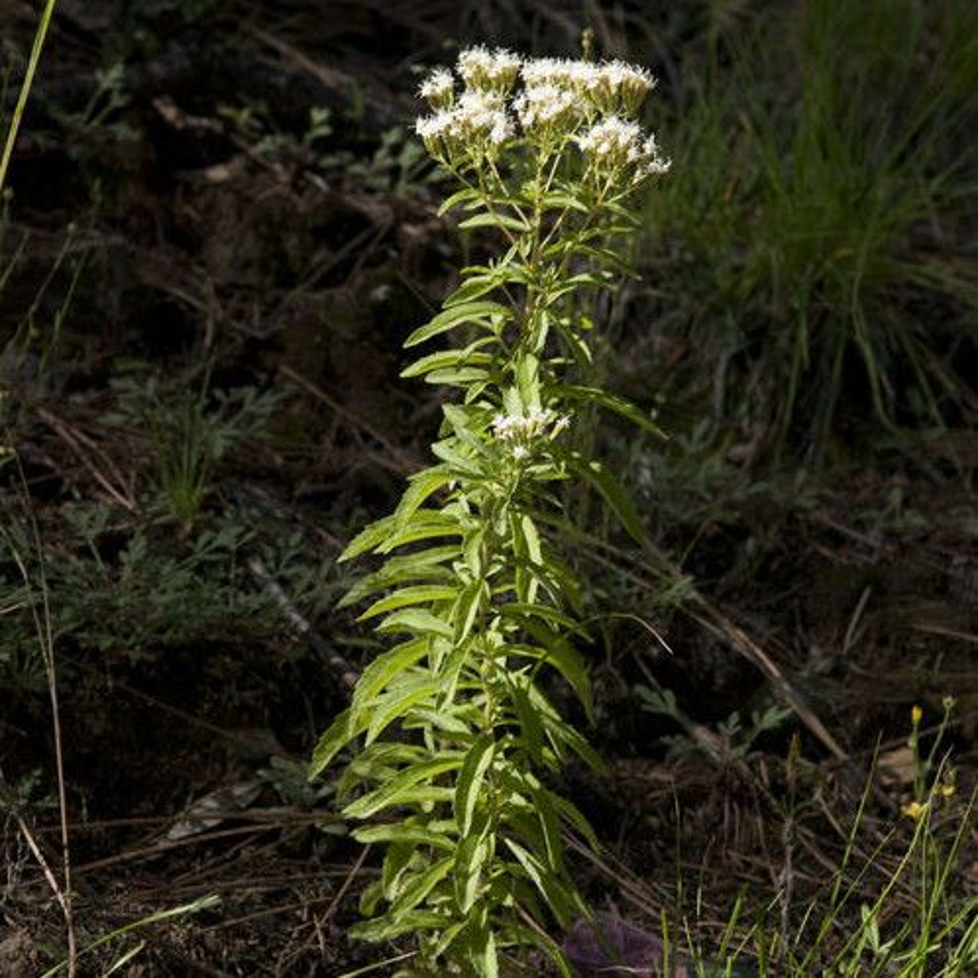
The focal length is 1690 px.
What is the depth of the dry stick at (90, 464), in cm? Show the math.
Edges: (44, 407), (135, 512)
Real size ≈ 27.6 cm
Size in the image = √((135 − 44)² + (512 − 407)²) = 139 px
Distance = focal length × real size ÷ size in the image = 1690 × 27.6 ÷ 139 = 335.6 cm
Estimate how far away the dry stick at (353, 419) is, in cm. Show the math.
Edges: (279, 367), (415, 471)
Real size ≈ 37.3 cm
Size in the image = √((415 − 279)² + (471 − 367)²) = 171 px
Distance = focal length × real size ÷ size in the image = 1690 × 37.3 ÷ 171 = 368.6 cm
